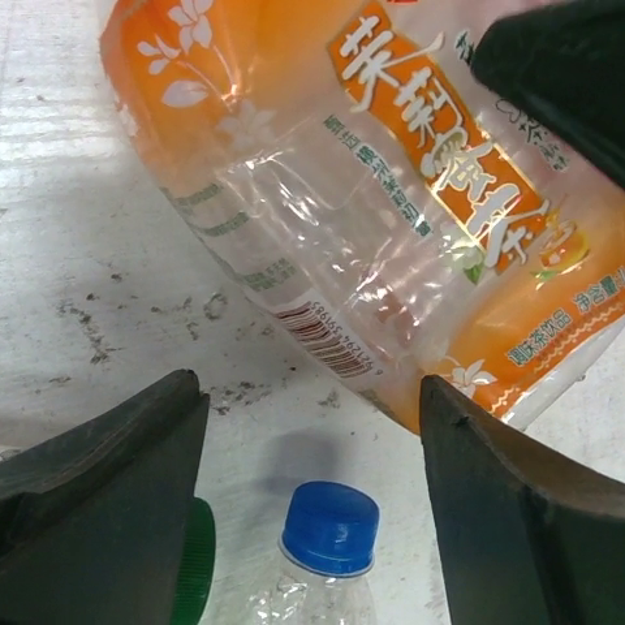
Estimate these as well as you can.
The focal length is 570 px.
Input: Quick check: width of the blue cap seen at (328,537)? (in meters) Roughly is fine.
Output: 0.03 meters
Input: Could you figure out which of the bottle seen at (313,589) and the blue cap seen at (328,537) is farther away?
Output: the bottle
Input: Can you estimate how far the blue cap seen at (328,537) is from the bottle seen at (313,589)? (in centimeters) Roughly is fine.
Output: 6 centimeters
